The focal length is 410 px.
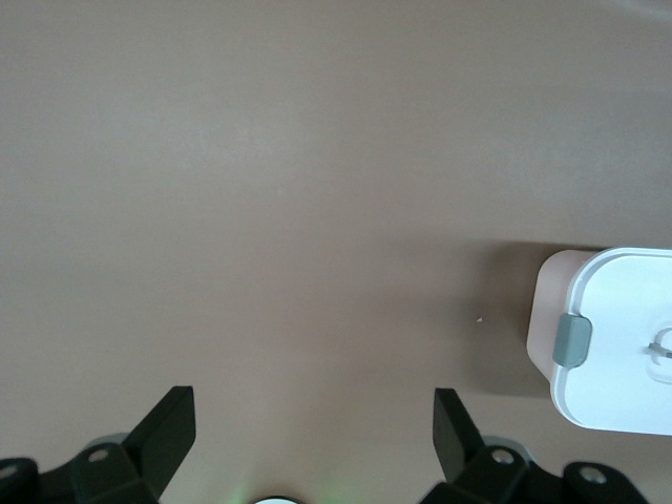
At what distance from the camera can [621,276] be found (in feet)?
1.57

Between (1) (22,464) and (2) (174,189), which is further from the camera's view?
(2) (174,189)

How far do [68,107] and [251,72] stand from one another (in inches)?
10.74

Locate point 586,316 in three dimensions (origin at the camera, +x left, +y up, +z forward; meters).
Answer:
(-0.297, -0.072, 0.485)

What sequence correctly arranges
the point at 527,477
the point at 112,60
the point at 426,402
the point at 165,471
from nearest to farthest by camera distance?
the point at 527,477 → the point at 165,471 → the point at 112,60 → the point at 426,402

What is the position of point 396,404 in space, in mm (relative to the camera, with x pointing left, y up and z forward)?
(-95, -246, 673)

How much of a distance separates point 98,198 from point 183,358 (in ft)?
0.92

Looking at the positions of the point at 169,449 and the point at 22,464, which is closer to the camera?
the point at 22,464

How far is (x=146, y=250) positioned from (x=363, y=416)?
1.442ft

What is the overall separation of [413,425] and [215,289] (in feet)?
1.30

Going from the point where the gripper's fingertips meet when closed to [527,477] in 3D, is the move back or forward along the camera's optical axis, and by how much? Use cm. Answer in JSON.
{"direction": "back", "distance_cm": 6.6}

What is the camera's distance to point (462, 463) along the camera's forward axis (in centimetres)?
11.4

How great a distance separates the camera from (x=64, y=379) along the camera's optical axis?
0.66 meters

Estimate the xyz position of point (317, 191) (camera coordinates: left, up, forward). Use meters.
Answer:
(0.033, 0.098, 0.613)

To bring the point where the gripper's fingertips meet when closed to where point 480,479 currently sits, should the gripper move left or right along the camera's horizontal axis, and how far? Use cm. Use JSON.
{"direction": "right", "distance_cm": 4.3}

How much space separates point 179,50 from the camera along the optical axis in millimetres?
577

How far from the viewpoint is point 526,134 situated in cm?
60.0

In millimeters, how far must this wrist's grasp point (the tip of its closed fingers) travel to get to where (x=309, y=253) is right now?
471

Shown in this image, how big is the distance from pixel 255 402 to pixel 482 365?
0.38m

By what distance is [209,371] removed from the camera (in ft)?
2.17

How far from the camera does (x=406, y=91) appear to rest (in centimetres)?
58.9

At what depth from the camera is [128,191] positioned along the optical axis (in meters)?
0.61

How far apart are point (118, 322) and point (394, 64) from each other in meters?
0.58

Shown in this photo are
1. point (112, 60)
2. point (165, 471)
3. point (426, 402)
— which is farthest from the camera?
point (426, 402)

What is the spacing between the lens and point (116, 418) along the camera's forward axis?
674 mm

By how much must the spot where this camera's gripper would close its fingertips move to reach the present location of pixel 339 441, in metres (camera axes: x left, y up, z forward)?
(-0.011, -0.250, 0.520)
